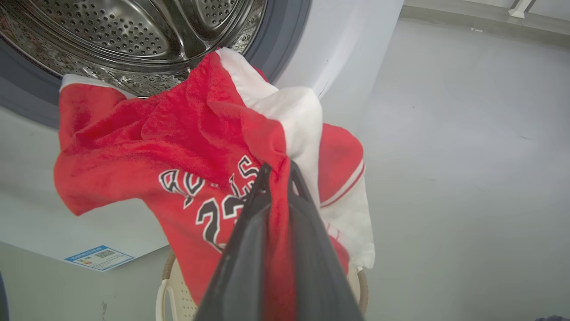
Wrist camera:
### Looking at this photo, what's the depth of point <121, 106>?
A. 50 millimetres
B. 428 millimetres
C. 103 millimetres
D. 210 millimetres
D

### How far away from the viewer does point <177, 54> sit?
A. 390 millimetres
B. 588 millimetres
B

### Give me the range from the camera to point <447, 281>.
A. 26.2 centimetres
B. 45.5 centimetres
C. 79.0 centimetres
B

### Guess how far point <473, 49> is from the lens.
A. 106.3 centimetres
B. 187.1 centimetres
A

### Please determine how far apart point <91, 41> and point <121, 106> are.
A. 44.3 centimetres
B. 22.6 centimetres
A

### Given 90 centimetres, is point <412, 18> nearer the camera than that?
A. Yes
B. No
B

